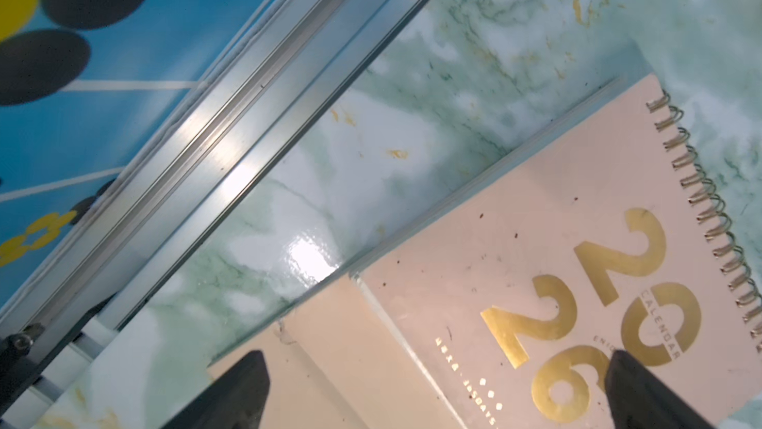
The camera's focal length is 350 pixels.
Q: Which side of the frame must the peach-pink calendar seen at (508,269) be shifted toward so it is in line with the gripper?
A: left
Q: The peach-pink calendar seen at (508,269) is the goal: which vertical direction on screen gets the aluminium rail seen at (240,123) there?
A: down
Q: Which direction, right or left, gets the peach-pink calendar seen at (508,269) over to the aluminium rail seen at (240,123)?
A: left
